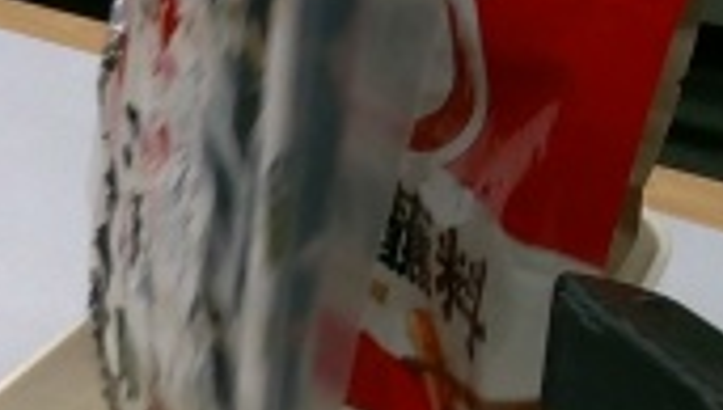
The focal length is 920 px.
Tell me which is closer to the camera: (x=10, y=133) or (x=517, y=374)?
(x=517, y=374)

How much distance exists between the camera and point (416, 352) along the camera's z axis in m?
0.22

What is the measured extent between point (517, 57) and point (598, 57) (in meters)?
0.01

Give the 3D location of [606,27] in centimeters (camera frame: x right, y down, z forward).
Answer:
(4.0, -3.0, 16.9)

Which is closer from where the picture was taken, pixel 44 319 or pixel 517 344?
pixel 517 344

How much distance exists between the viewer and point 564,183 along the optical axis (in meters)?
0.18

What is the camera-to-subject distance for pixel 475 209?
199 mm

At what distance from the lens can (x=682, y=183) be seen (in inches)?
19.77

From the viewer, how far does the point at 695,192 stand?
0.49 metres

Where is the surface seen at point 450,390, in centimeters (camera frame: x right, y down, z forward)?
(2.0, 4.3, 21.8)

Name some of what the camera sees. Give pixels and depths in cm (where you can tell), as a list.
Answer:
- red packet (534, 40): 17.8 cm
- clear snack bag (243, 293)

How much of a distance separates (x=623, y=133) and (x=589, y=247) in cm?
2.4

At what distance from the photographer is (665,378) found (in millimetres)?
83

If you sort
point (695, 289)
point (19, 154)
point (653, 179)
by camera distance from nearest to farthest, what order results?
point (695, 289) → point (19, 154) → point (653, 179)

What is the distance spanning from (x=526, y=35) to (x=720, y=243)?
27.9 centimetres

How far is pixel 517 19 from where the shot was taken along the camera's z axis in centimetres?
17.9

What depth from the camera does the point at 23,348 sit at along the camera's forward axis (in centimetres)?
32.8

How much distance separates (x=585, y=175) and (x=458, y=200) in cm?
3.0
